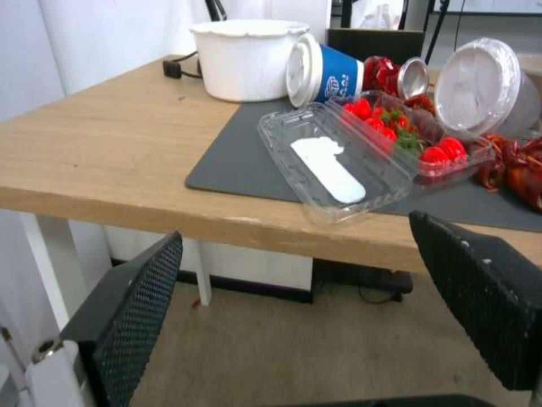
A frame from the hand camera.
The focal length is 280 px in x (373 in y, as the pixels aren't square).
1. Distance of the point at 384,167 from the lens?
0.272 metres
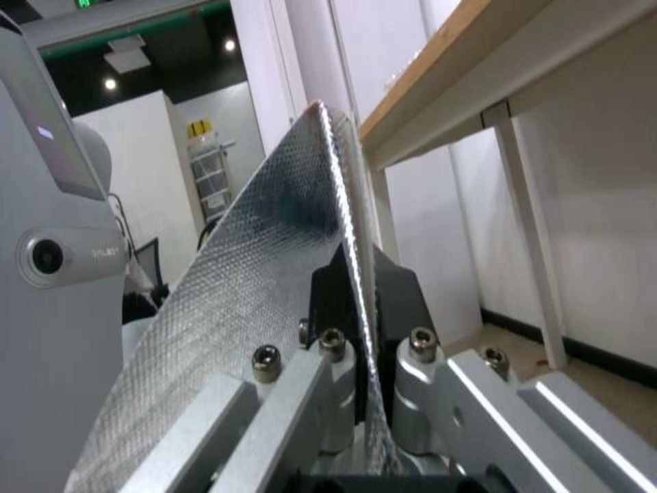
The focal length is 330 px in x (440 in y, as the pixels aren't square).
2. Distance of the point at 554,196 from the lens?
1.045 metres
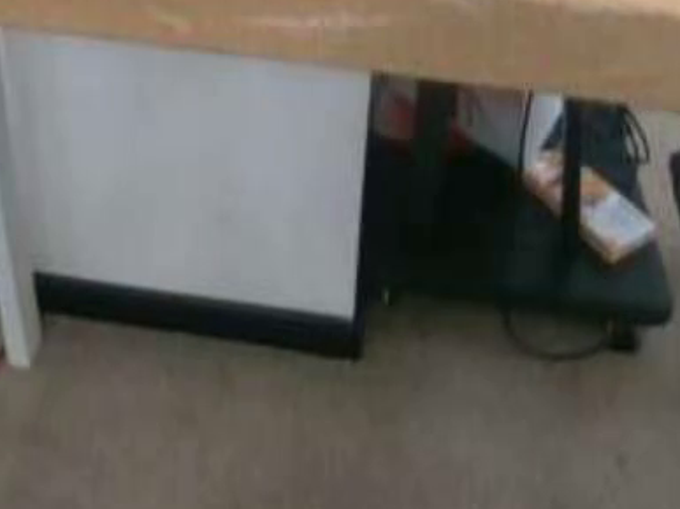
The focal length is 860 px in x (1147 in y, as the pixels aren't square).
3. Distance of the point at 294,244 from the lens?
1.071 metres
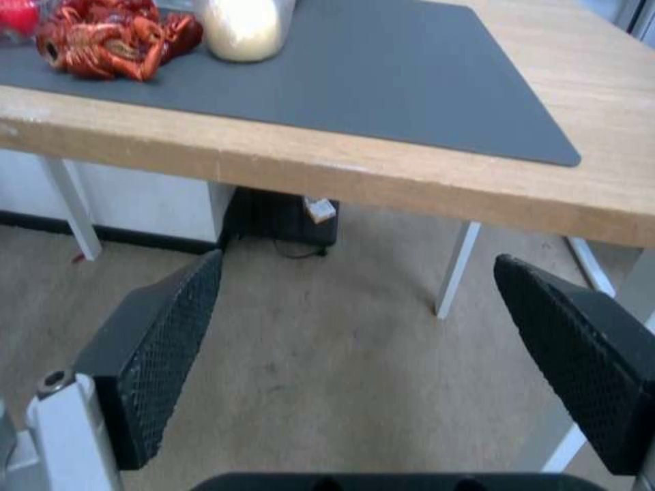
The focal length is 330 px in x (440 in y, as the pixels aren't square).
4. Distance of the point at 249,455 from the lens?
0.798 metres
